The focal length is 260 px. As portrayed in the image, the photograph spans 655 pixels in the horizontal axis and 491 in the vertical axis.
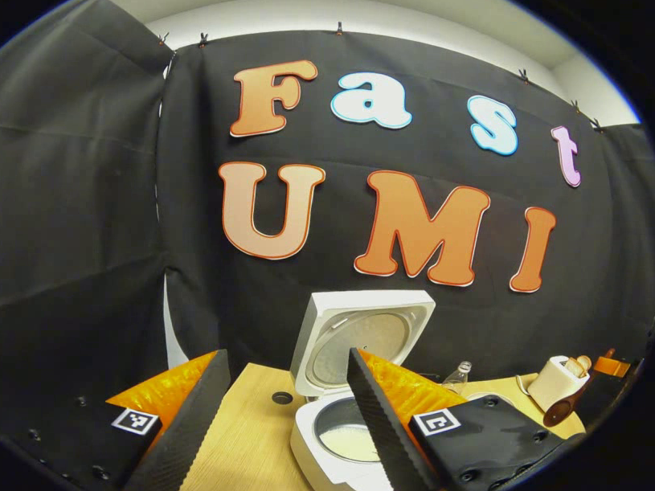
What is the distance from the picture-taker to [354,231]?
69.1 centimetres

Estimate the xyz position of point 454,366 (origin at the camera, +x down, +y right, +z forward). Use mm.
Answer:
(452, 453, 713)

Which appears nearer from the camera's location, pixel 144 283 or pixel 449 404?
pixel 449 404

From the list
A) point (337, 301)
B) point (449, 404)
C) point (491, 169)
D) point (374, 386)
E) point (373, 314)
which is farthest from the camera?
point (491, 169)

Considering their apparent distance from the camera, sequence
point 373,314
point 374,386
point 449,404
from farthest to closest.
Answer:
point 373,314, point 374,386, point 449,404

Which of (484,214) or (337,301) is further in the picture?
(484,214)

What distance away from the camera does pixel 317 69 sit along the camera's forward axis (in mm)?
645

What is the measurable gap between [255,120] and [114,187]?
0.48m

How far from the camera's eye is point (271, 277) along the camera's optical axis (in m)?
0.76

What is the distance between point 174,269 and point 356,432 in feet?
2.66

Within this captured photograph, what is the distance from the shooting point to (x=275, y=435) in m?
0.42

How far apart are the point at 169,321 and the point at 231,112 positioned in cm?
87.9

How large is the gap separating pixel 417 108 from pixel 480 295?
2.129 ft

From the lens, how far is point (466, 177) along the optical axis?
635mm

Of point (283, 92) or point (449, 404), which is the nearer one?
point (449, 404)

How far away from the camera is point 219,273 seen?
85.0 cm

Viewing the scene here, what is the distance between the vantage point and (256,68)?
2.154 feet

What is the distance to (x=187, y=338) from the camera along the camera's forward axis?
0.82m

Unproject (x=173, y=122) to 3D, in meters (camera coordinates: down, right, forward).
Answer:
(-0.507, -0.519, 0.693)

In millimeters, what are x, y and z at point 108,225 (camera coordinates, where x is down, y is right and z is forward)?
(-65, -567, 490)

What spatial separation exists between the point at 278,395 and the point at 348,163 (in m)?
0.76

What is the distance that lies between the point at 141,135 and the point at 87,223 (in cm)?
39.4

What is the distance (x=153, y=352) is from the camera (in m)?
0.71
